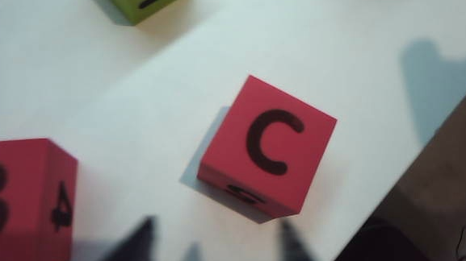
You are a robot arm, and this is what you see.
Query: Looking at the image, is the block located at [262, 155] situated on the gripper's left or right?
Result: Right
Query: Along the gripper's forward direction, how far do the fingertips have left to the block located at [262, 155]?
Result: About 6.8cm
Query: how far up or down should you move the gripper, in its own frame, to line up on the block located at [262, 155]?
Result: 3.2cm down
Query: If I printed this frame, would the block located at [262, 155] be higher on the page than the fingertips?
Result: Yes
